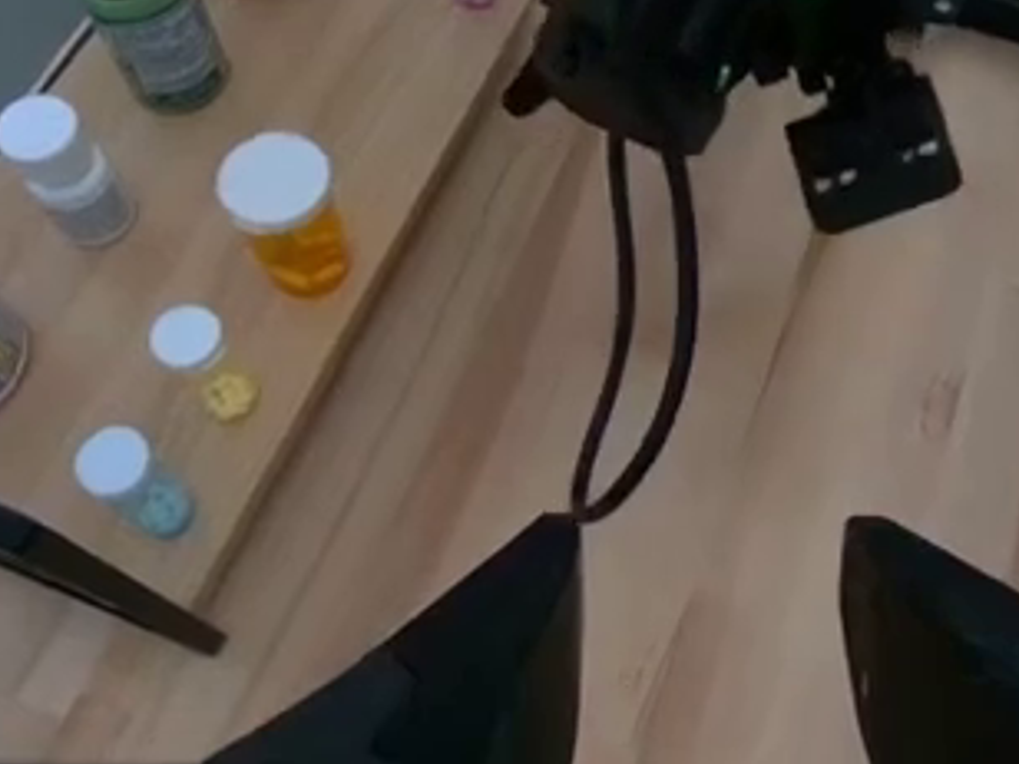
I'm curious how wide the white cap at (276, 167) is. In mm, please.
44
